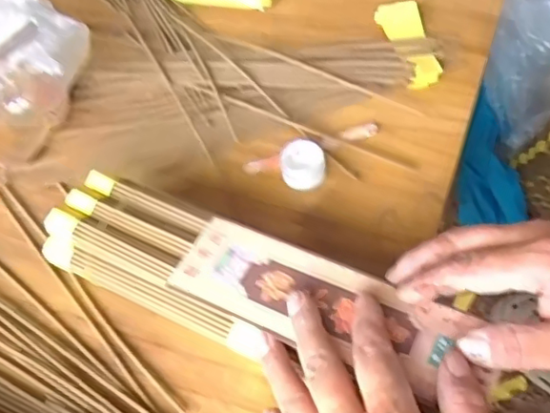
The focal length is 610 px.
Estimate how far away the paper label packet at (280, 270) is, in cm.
37.8
